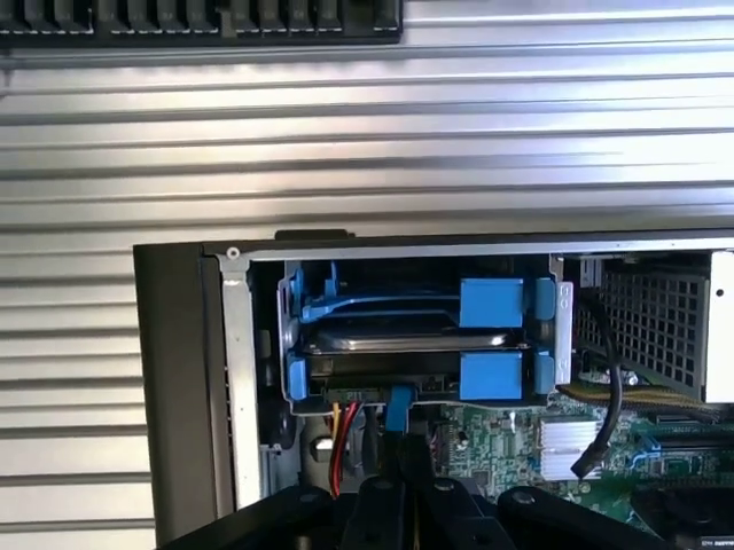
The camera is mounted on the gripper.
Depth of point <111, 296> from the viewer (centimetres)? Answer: Estimated at 35 cm.
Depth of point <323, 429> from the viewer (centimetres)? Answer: Estimated at 26 cm.
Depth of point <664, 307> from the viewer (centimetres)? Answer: Estimated at 21 cm.
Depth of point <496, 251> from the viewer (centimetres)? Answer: Estimated at 17 cm.
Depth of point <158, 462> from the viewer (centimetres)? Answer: Estimated at 18 cm.
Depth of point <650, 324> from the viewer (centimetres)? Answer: Estimated at 22 cm.
